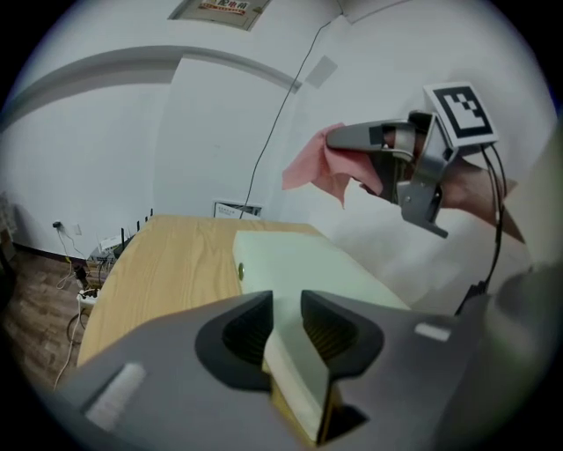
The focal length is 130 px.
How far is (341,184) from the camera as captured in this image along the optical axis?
0.171 metres

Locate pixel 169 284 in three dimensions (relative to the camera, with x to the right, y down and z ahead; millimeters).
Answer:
(-184, 96, 166)

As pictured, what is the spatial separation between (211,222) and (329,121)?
0.675 metres

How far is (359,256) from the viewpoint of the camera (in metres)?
0.399

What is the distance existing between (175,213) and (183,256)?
60.5 centimetres

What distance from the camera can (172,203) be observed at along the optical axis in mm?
614

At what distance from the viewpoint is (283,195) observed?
826mm

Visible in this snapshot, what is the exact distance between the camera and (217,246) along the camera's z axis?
0.960ft

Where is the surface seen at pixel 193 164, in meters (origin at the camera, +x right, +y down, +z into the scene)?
(-0.464, -0.313, 0.573)

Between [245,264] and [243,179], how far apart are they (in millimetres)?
635

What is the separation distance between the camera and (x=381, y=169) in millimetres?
138

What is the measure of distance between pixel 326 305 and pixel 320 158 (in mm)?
182

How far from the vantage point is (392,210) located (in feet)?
1.031

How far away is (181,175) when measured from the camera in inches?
22.57

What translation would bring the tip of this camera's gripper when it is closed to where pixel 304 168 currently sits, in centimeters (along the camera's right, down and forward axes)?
(2.4, -13.7, 7.7)

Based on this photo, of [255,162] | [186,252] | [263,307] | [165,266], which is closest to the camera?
[263,307]

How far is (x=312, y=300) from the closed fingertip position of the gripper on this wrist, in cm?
2.9

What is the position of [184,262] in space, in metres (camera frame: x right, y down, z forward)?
(-0.191, 0.072, 0.217)

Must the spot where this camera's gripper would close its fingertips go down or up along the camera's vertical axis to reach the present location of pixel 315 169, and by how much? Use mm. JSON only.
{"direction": "up", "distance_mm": 134}

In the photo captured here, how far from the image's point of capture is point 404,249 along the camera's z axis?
0.914ft

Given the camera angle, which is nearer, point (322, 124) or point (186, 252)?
point (186, 252)

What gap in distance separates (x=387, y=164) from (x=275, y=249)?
0.697 feet

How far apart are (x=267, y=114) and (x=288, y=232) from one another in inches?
26.59

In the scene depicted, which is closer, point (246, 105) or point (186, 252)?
point (186, 252)

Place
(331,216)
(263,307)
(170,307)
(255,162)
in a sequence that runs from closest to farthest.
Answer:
(263,307), (170,307), (331,216), (255,162)

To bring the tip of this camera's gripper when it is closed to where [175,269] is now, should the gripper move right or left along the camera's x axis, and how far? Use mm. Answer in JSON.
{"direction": "left", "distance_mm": 201}
